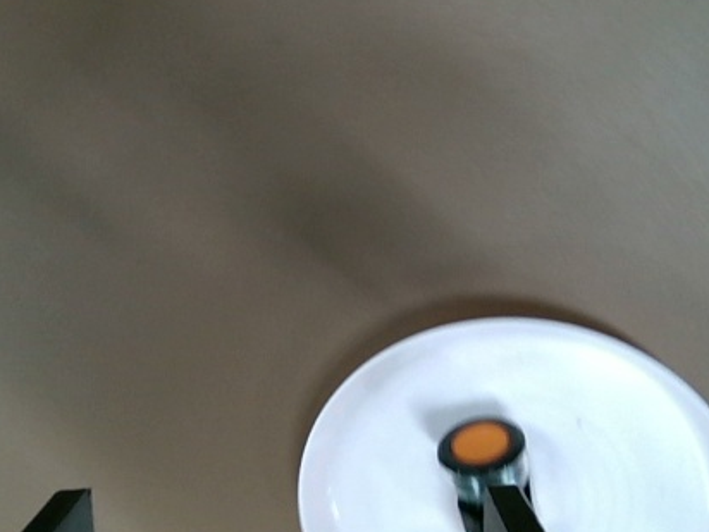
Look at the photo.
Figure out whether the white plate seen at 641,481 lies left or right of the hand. right
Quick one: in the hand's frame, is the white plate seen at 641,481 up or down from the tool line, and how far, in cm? down 4 centimetres
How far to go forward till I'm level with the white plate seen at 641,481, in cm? roughly 10 centimetres
